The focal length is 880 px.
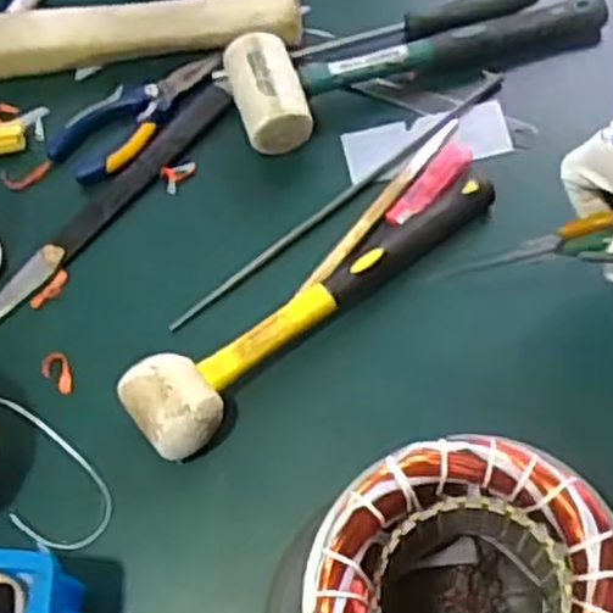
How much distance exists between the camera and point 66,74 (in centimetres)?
72.1

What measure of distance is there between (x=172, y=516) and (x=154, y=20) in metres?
0.368

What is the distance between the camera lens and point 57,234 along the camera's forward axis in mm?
668

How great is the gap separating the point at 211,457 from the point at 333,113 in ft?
0.889

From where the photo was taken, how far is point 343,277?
1.948 ft

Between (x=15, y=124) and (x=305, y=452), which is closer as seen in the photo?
(x=305, y=452)

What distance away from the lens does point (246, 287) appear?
63.9cm

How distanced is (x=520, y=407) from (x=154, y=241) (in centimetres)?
28.7

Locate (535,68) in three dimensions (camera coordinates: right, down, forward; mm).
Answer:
(179, -185, 689)

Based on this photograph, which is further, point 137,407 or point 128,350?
point 128,350

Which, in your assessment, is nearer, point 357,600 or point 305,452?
point 357,600

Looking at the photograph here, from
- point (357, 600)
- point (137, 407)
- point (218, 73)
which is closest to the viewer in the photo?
point (357, 600)

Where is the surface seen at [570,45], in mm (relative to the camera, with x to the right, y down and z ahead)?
(204, -201, 679)

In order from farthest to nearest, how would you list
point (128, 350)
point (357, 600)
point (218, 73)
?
1. point (218, 73)
2. point (128, 350)
3. point (357, 600)

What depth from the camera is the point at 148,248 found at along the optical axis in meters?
0.652

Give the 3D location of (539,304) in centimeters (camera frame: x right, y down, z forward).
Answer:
(15.9, -0.2, 59.5)

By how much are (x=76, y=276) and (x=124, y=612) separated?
234 mm

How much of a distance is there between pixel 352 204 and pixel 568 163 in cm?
18.2

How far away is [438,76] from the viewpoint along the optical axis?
67.0cm

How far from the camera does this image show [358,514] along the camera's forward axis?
381 mm

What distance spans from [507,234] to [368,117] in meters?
0.142

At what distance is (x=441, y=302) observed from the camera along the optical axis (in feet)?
1.954

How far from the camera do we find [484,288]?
596 millimetres
